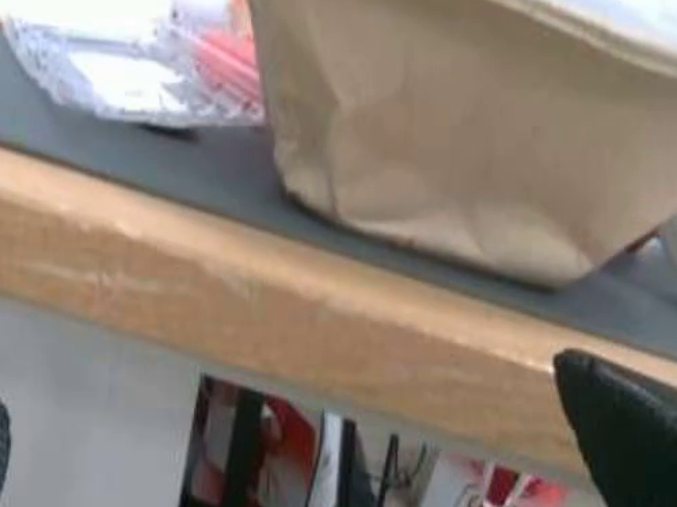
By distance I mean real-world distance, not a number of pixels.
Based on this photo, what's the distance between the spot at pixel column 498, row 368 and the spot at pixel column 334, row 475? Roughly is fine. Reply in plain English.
roughly 38 inches
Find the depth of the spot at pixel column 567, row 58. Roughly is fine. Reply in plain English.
7 inches, roughly.
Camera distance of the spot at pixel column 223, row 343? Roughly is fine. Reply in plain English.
It's roughly 7 inches from the lens.
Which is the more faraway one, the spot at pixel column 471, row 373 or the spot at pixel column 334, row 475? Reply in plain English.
The spot at pixel column 334, row 475.
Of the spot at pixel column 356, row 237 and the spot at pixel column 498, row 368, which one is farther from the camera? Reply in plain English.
Looks like the spot at pixel column 356, row 237.
